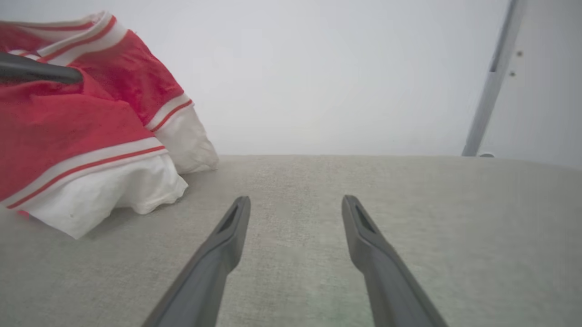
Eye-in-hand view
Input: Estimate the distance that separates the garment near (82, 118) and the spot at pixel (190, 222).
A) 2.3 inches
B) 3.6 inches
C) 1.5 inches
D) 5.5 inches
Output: D
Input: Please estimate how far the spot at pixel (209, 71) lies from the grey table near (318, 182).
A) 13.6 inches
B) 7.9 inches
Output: A
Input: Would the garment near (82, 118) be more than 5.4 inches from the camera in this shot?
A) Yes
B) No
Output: A
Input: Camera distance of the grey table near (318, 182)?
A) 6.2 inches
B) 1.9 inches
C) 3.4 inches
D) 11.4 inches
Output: D
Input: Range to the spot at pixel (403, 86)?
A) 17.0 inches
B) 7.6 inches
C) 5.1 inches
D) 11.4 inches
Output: A
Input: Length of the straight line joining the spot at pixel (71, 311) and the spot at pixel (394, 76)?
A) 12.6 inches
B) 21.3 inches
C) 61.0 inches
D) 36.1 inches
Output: B
